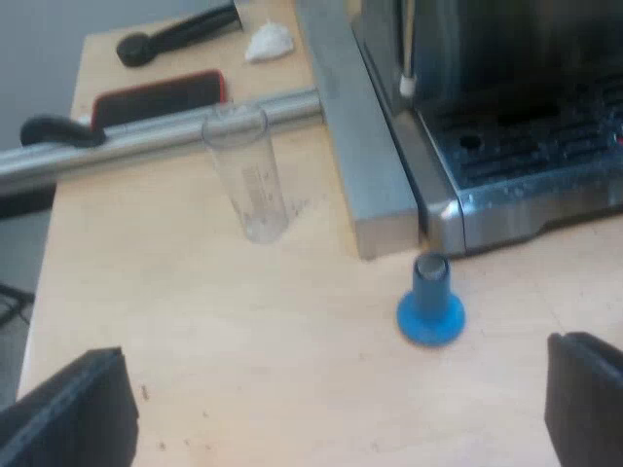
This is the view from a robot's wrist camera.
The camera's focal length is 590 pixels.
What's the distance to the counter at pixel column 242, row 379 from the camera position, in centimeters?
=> Depth: 43.9 centimeters.
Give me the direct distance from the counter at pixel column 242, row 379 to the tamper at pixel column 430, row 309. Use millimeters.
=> It comes to 148 millimeters.
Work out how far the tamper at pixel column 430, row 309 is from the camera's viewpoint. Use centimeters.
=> The depth is 41.4 centimeters.
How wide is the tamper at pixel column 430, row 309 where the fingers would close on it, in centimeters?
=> It measures about 4.3 centimeters.
